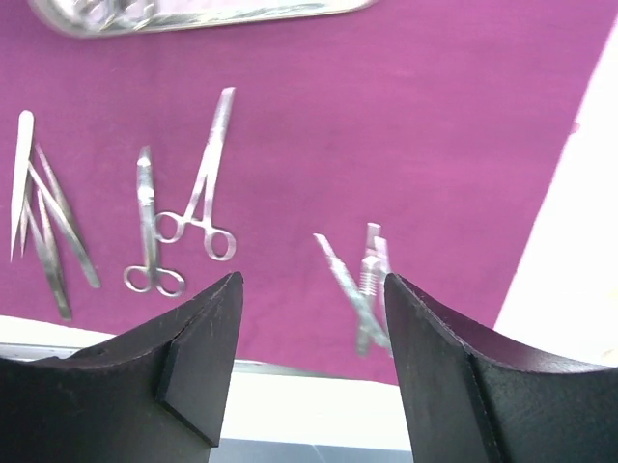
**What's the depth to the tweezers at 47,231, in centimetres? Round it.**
33 cm.

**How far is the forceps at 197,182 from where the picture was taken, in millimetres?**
310 mm.

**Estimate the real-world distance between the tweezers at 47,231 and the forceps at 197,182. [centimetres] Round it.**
15 cm.

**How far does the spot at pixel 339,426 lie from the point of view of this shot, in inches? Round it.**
16 in.

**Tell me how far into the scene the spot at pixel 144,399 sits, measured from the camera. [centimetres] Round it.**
6 cm.

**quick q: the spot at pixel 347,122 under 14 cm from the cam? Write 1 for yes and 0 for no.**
0

